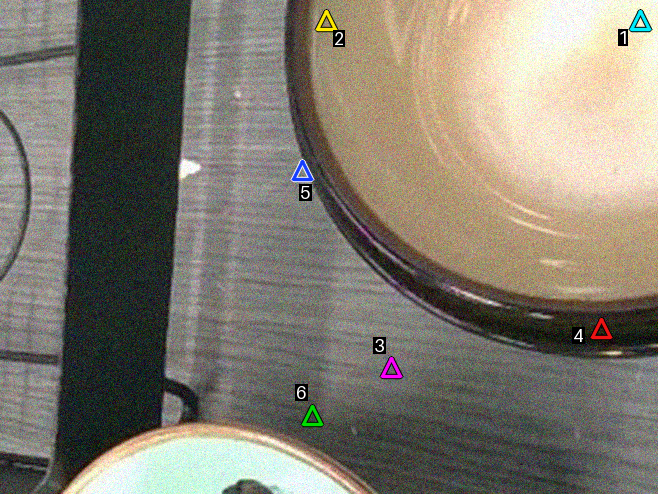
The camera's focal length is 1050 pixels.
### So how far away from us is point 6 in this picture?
About 28.9 centimeters.

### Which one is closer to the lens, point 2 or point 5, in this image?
Point 2 is closer.

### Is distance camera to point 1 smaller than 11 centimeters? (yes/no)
No

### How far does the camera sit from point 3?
About 28.1 centimeters from the camera.

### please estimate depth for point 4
Point 4 sits about 19.0 centimeters away.

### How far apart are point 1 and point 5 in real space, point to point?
Around 9.3 centimeters.

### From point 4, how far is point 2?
Roughly 7.8 centimeters.

